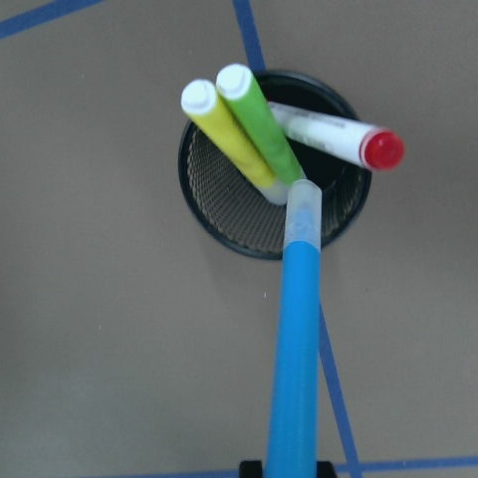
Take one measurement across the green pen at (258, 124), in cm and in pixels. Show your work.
Real size ≈ 1.4 cm
Edges: (246, 132), (273, 117)
Size in pixels = sqrt((273 - 246)^2 + (132 - 117)^2) = 31 px
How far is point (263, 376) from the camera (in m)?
0.365
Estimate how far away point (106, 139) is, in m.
0.323
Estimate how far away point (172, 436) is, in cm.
40.6
